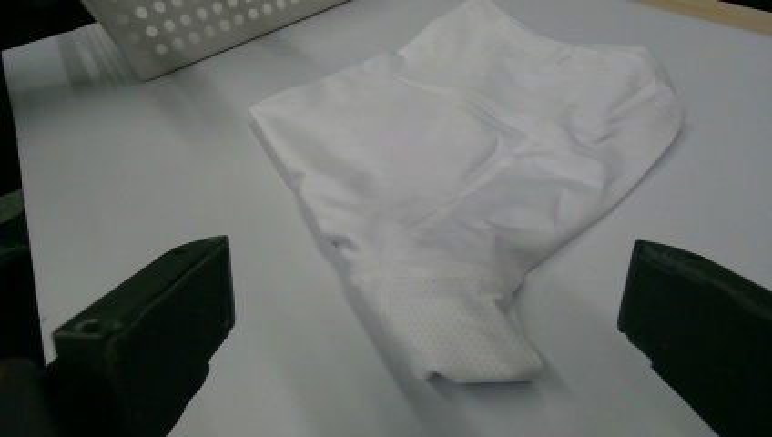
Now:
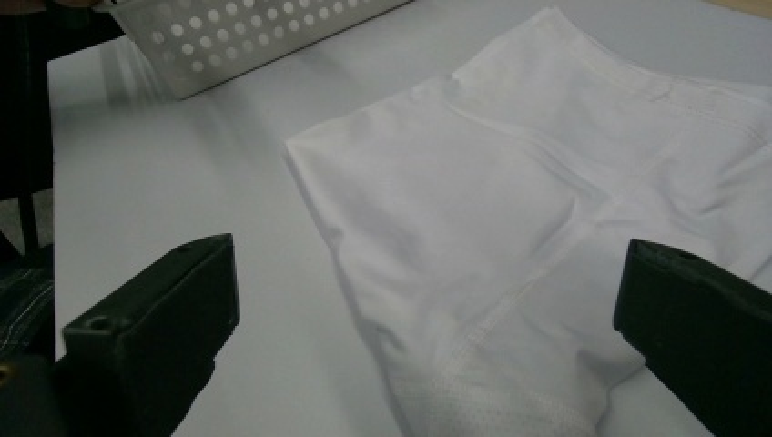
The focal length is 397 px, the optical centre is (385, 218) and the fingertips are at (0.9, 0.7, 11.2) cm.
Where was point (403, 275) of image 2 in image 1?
[356, 200]
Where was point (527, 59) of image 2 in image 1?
[460, 36]
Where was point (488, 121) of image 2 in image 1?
[428, 85]
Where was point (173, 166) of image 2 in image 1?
[141, 137]
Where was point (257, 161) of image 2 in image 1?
[221, 129]
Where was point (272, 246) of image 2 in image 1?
[240, 194]
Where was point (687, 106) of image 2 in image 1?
[584, 64]
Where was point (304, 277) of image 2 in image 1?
[271, 213]
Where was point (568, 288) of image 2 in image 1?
[492, 199]
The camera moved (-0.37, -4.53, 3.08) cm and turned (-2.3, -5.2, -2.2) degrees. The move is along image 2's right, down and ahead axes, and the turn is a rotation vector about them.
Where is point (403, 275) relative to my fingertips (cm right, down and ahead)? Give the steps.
Match in image 1: (356, 200)
Lens distortion: small
Without the rotation = (356, 200) rotated by (2.3, 5.2, 2.2) degrees = (393, 184)
Disparity in y = 184 − 275 = -91 px
Pixels from centre = 184 − 218 = -34 px
Depth = (focal length × move down − pixels from centre × move ahead) ÷ disparity = (397 × (-4.53) − (-34) × 3.08) ÷ (-91) = (-1798.41 − (-104.72)) ÷ (-91) = -1693.69 ÷ (-91) = 18.6 cm
Right of the camera = (x − centre x) × depth ÷ focal length = (403 − 385) × 18.6 ÷ 397 = 0.8 cm
Down from the camera = (y − centre y) × depth ÷ focal length = (275 − 218) × 18.6 ÷ 397 = 2.7 cm
Offset = (right, down, depth) − fingertips = (0.8, 2.7, 18.6) − (0.9, 0.7, 11.2) = (-0.1, 2.0, 7.4) cm
Between the fingers? no
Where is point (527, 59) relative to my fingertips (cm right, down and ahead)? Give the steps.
Match in image 1: (460, 36)
Lens distortion: small
Without the rotation = (460, 36) rotated by (2.3, 5.2, 2.2) degrees = (508, 16)
Disparity in y = 16 − 59 = -43 px
Pixels from centre = 16 − 218 = -202 px
Depth = (focal length × move down − pixels from centre × move ahead) ÷ disparity = (397 × (-4.53) − (-202) × 3.08) ÷ (-43) = (-1798.41 − (-622.16)) ÷ (-43) = -1176.25 ÷ (-43) = 27.4 cm
Right of the camera ≈ 9.9 cm
Down from the camera ≈ -11.1 cm
Offset = (right, down, depth) − fingertips = (9.9, -11.1, 27.4) − (0.9, 0.7, 11.2) = (9.0, -11.8, 16.2) cm
Between the fingers? no
